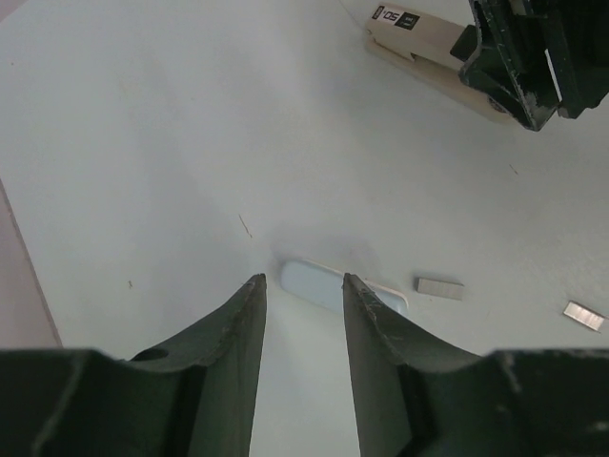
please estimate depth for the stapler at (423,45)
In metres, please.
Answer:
0.292 metres
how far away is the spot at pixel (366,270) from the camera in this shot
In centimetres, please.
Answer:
32.1 centimetres
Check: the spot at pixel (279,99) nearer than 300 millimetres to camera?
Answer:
no
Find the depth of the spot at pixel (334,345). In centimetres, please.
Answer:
32.1 centimetres
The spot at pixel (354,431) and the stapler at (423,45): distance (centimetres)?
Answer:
32.0 centimetres
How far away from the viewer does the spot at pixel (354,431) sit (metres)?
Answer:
0.310 metres
